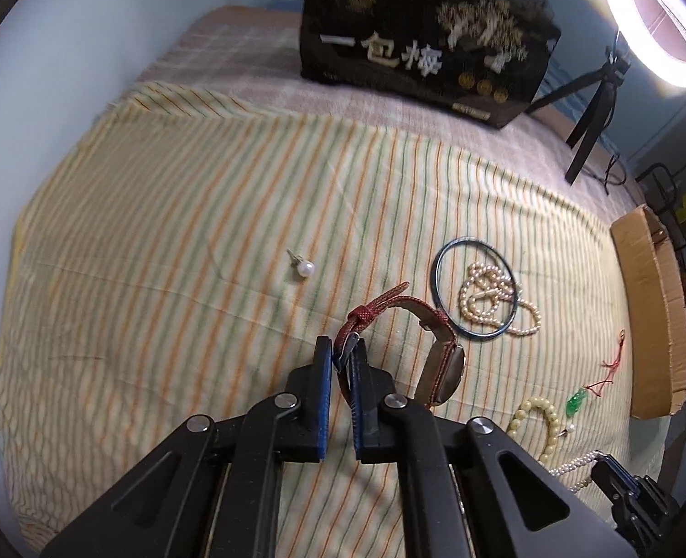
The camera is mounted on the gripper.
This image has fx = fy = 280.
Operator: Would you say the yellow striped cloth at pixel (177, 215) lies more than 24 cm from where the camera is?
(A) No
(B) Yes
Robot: A
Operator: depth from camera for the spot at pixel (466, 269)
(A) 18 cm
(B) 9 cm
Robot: A
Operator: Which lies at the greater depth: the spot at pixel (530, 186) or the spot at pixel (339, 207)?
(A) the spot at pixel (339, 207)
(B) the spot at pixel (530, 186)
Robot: B
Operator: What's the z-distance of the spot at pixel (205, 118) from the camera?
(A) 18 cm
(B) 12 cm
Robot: A
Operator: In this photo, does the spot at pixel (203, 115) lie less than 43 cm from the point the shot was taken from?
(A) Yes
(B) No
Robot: A
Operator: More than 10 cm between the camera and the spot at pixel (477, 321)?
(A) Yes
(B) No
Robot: A
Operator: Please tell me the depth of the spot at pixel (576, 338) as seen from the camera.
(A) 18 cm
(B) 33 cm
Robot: A
